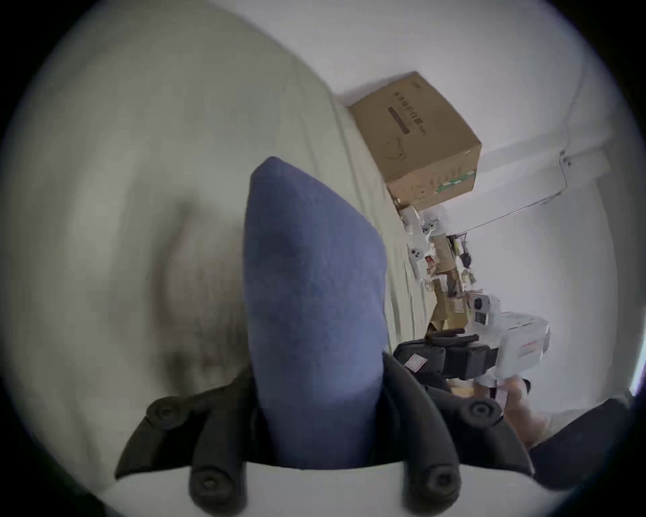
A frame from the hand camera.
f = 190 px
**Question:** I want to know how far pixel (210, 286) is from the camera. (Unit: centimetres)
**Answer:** 9.8cm.

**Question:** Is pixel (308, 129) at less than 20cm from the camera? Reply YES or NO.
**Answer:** NO

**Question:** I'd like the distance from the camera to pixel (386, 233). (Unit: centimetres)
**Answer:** Estimated at 45.9cm.

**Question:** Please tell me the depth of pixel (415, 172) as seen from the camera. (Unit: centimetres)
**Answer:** Somewhere near 71.5cm.

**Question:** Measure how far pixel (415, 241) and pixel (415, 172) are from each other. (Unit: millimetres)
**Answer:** About 391mm apart.

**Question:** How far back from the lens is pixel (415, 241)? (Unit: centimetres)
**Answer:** I'd say 96.8cm.

